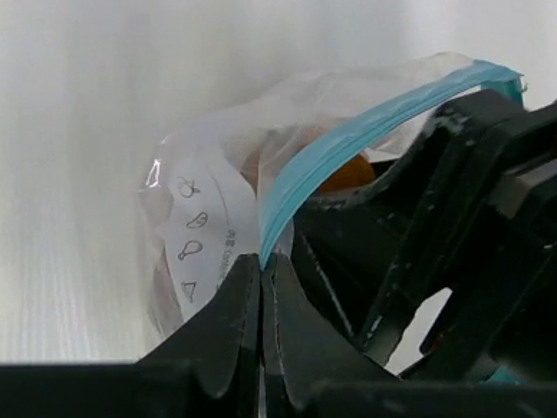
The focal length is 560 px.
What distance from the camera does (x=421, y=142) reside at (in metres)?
0.13

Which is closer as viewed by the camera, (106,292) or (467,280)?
(467,280)

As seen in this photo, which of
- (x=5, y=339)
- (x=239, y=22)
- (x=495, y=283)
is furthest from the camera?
(x=239, y=22)

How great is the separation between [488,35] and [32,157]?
260 mm

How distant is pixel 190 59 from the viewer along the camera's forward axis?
26.5cm

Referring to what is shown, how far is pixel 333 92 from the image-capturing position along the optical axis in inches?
11.04

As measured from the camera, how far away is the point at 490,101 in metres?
0.12

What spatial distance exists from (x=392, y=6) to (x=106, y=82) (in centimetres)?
15.9

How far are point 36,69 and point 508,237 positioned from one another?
20.7 centimetres

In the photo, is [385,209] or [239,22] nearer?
[385,209]

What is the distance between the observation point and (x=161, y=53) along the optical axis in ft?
0.85

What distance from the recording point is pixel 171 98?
0.26 metres

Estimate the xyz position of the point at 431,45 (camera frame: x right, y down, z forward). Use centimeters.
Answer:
(8.5, -9.2, 31.4)

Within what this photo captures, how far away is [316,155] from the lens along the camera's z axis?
153 millimetres

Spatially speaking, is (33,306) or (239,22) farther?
(239,22)

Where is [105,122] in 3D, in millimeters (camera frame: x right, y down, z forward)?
(-79, -39, 251)

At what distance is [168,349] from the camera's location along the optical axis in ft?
0.28

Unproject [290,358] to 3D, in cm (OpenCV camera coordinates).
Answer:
(0.2, 2.1, 8.1)

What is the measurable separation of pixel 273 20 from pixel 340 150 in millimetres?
149

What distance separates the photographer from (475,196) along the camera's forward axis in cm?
11.7

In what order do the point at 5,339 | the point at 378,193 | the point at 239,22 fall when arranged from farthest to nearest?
the point at 239,22, the point at 5,339, the point at 378,193

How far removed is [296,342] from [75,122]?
0.19 meters

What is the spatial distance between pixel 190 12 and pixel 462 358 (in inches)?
7.92
